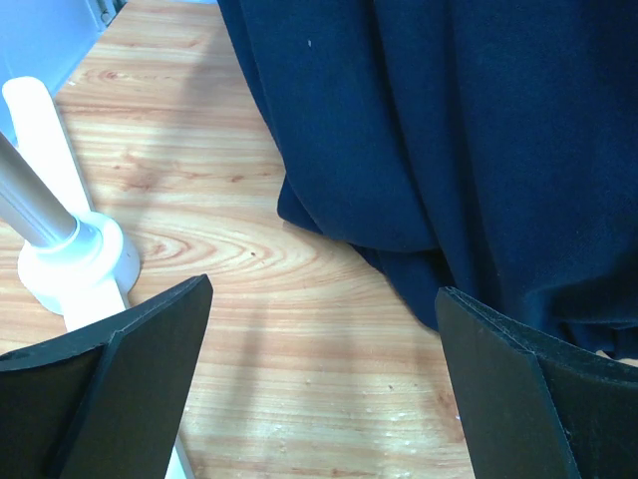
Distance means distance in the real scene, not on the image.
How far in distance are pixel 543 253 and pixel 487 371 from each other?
0.176 feet

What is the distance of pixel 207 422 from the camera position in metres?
0.197

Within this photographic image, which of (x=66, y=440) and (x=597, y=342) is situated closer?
(x=66, y=440)

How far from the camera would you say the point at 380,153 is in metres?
0.179

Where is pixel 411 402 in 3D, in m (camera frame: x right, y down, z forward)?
(0.046, 0.085, 0.207)

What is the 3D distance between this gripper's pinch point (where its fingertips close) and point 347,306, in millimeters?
92

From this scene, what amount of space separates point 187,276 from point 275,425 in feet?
0.344

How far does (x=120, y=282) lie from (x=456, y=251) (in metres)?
0.189

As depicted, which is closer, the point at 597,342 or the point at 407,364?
the point at 597,342

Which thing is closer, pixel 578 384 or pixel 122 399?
pixel 578 384

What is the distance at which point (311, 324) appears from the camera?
0.753ft

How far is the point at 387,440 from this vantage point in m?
0.197

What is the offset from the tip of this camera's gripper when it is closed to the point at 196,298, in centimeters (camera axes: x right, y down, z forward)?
(-4.3, 0.1, -1.6)

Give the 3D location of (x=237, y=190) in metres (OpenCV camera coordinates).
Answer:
(-0.064, -0.039, 0.287)

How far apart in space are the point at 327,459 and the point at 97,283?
156 millimetres

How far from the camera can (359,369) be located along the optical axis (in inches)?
8.51

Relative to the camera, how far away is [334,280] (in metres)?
0.247

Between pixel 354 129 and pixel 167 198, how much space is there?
16.4cm

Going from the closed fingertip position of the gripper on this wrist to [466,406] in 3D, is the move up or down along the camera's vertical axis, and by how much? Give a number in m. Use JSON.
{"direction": "down", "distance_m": 0.031}

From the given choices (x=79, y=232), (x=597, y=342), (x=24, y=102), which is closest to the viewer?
(x=597, y=342)

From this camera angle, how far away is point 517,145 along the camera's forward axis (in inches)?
5.09

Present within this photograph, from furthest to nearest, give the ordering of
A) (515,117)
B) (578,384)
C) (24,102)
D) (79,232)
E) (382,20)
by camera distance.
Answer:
(24,102), (79,232), (382,20), (515,117), (578,384)

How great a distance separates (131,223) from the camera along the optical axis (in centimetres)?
26.6

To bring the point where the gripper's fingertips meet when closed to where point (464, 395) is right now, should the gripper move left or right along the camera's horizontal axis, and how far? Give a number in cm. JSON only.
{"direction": "right", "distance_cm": 4.3}

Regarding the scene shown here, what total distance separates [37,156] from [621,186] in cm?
33.9

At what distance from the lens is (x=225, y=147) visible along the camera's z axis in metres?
0.312

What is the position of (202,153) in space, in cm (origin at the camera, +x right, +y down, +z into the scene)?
(-9.7, -7.1, 30.7)
